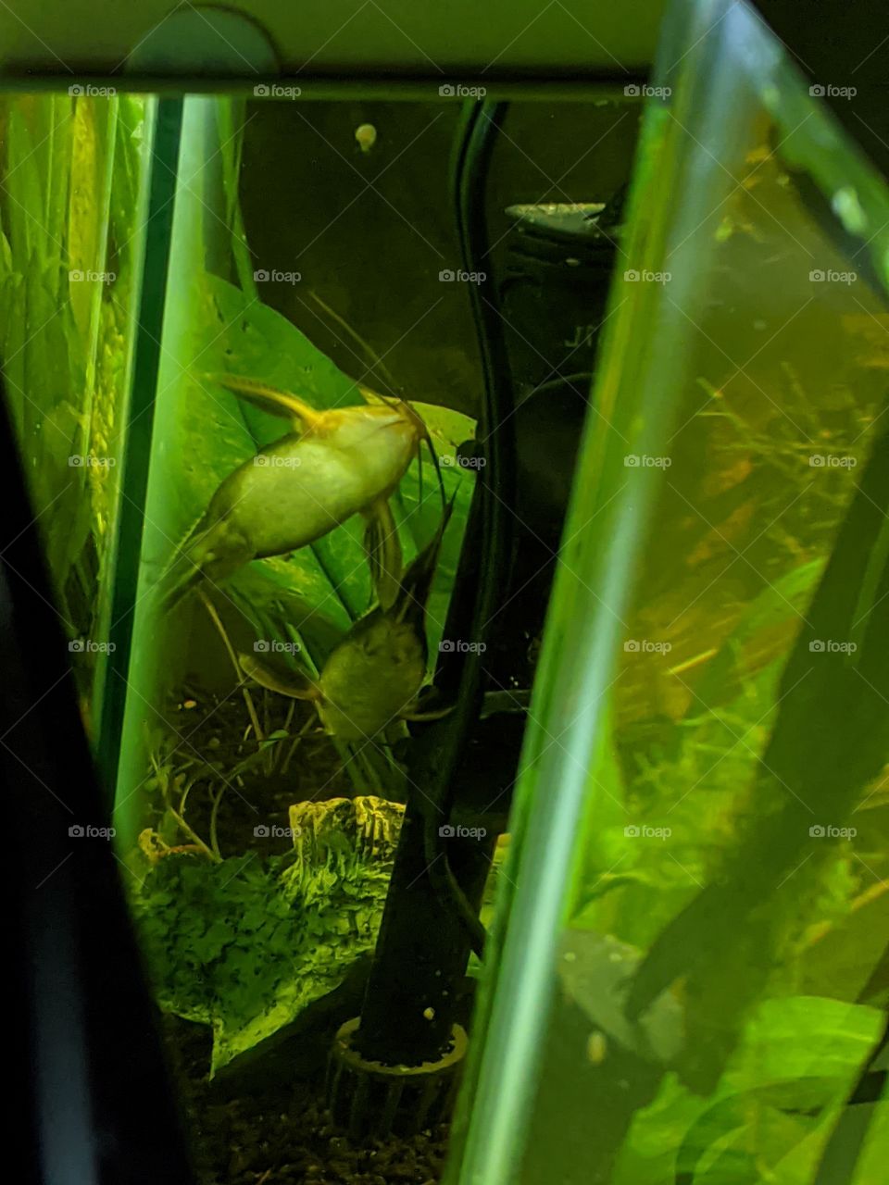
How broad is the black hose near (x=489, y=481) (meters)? 0.012
